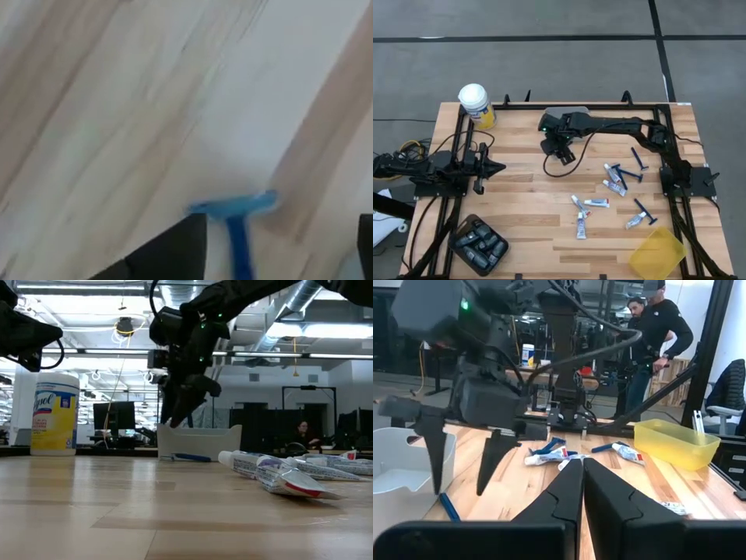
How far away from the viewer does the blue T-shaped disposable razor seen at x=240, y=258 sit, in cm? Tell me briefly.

Approximately 17.8 centimeters.

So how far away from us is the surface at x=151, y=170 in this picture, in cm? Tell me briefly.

Roughly 17.8 centimeters.

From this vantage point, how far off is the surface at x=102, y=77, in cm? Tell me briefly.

Roughly 17.9 centimeters.

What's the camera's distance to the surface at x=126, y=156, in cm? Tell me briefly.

About 17.7 centimeters from the camera.

